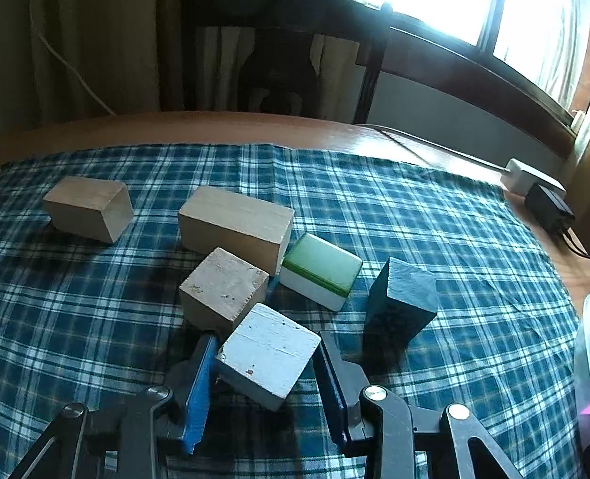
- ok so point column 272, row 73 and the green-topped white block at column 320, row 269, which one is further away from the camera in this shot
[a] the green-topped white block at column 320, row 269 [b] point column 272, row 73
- b
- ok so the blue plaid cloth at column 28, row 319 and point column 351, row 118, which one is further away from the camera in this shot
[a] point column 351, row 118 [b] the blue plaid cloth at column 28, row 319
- a
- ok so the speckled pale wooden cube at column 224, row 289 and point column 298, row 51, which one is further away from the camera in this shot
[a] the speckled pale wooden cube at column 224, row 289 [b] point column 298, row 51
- b
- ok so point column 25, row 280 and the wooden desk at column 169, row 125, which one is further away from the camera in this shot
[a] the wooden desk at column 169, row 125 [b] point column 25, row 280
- a
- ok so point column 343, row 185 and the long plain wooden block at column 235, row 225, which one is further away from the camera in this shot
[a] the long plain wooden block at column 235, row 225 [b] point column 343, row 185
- b
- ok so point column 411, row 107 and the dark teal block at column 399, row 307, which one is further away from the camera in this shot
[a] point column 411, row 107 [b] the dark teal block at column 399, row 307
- a
